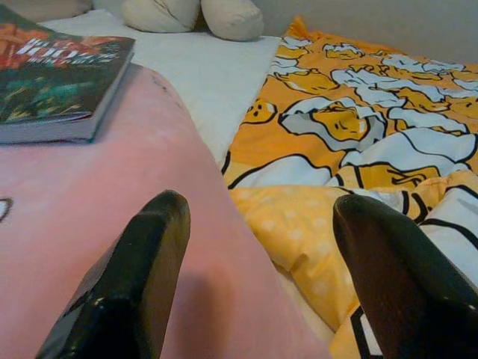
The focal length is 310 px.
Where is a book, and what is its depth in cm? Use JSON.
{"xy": [60, 78], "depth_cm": 23.2}
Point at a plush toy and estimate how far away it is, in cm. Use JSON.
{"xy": [231, 19], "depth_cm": 94.5}
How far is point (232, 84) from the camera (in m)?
0.647
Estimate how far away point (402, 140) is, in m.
0.460
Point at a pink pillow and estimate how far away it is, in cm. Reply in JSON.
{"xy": [241, 306], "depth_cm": 16.7}
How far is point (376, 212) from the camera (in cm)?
8.3
